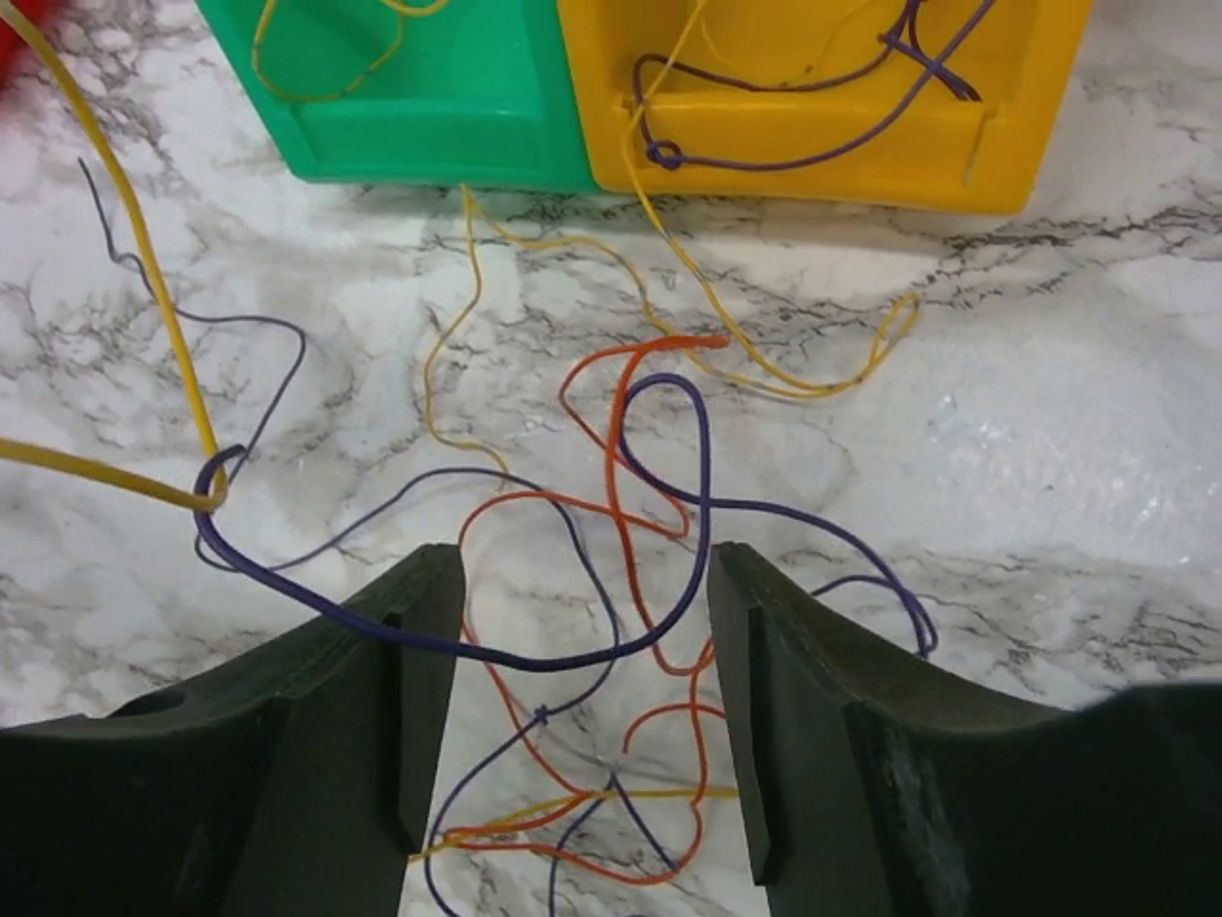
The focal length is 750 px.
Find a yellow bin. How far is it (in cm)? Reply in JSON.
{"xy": [961, 148], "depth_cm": 18.4}
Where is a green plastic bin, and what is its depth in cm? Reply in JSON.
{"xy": [472, 106], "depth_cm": 22.8}
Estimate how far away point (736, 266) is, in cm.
24.8
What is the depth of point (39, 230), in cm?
35.5
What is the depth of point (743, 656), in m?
0.119
